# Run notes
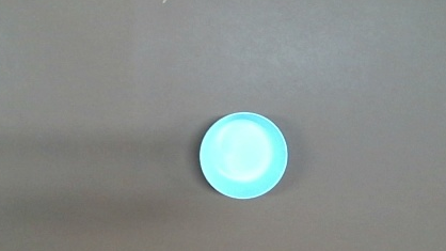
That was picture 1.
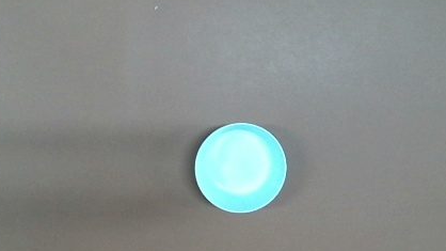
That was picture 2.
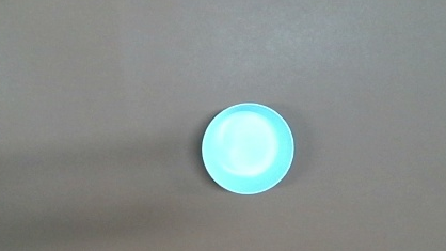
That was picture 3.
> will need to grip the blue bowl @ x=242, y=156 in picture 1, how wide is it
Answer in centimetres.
12.5 cm
